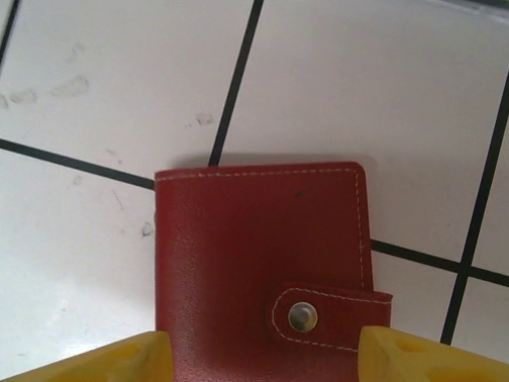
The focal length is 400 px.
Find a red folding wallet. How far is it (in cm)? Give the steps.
Position in the image: (257, 241)
Opposite edges: (157, 302), (390, 302)
Span in the image = 390 − 157 = 233 px
Physical span ≈ 7.9 cm
Depth = focal length × physical span ÷ span in the image = 400 × 7.9 ÷ 233 = 13.6 cm
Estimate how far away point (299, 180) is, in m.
0.140
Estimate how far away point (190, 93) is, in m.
0.157
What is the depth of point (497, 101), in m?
0.146
